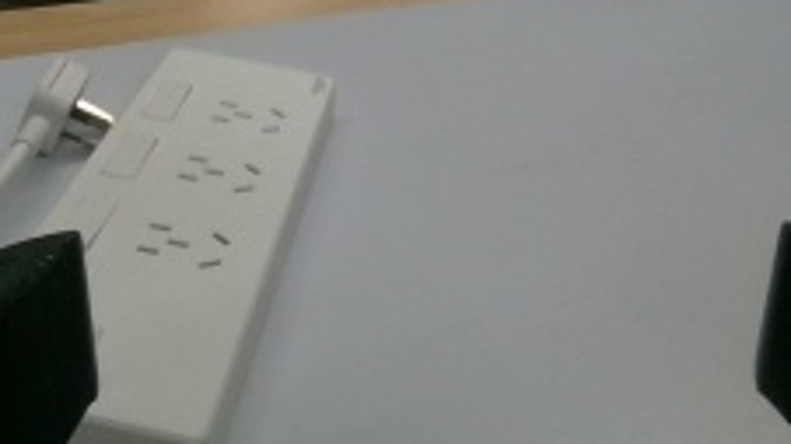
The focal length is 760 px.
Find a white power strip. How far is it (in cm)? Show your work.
Location: (180, 204)
Opposite edges: (46, 218), (271, 293)
Span in pixels = √((271 − 46)² + (293 − 218)²) = 237 px
Actual span ≈ 8.9 cm
Depth = focal length × actual span / span in pixels = 760 × 8.9 / 237 = 28.5 cm
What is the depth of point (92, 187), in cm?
29.7
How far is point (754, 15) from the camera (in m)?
0.56
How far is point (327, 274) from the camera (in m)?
0.31
